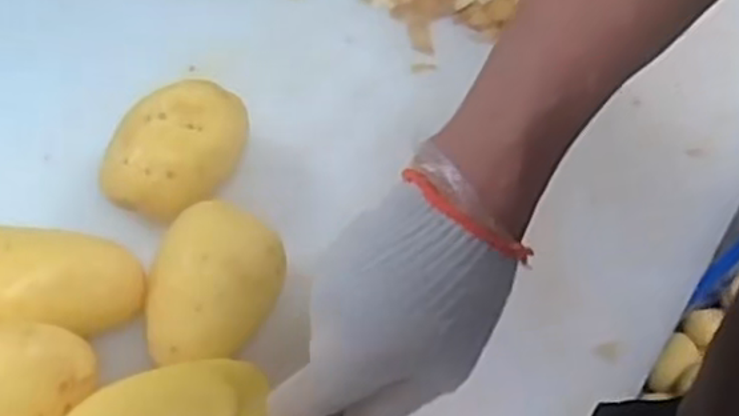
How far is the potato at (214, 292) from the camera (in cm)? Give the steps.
Opposite edges: (214, 200), (214, 359)
Real size ≈ 9.5 cm
Size in the image = 359 − 200 = 159 px
Focal length ≈ 830 px
Distance from the camera = focal length × real size / size in the image = 830 × 9.5 / 159 = 49.6 cm
